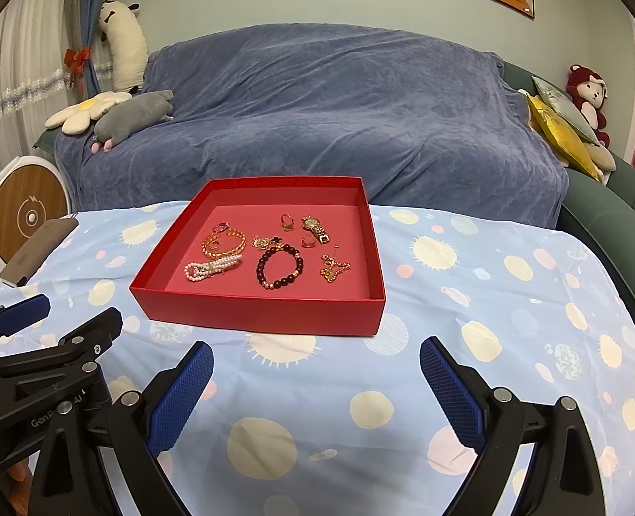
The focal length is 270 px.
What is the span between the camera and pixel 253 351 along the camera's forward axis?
0.725ft

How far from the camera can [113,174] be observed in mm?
800

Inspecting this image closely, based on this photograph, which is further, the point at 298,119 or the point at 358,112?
the point at 358,112

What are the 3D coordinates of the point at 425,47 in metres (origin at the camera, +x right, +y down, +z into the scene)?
(0.552, -1.077, 0.980)

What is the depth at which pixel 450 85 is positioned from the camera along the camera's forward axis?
97.6 centimetres

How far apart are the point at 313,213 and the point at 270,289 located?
0.156m

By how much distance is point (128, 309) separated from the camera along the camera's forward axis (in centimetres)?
25.2

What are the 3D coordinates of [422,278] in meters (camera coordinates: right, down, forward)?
(0.120, 0.023, 0.292)

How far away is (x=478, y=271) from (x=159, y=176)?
3.193ft

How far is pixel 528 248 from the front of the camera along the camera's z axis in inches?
13.33

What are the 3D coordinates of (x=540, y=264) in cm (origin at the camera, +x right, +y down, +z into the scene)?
(34.4, 0.9, 31.0)

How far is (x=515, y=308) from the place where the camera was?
0.254 meters

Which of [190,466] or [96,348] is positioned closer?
[96,348]

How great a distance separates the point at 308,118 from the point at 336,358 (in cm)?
87.2

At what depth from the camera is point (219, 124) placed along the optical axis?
36.01 inches

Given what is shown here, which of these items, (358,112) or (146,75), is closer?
(358,112)

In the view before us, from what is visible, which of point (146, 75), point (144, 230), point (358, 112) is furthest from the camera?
point (146, 75)

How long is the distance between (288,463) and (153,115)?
1.377 m

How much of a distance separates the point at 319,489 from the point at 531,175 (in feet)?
3.558

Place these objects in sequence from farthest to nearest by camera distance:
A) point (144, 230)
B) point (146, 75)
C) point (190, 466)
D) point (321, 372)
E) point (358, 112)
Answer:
point (146, 75), point (358, 112), point (144, 230), point (321, 372), point (190, 466)

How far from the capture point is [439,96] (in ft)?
3.182

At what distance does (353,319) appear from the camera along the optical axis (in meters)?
0.218

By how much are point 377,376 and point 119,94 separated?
1.659 metres
